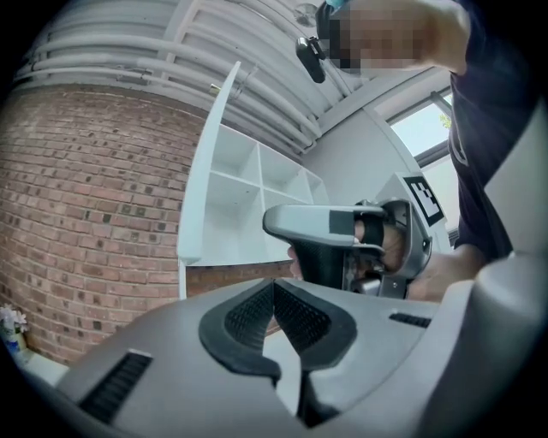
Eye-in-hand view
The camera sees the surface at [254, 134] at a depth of 125.8 centimetres.
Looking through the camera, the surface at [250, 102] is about 89.5 centimetres away.
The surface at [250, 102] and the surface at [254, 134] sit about 37.8 centimetres from each other.
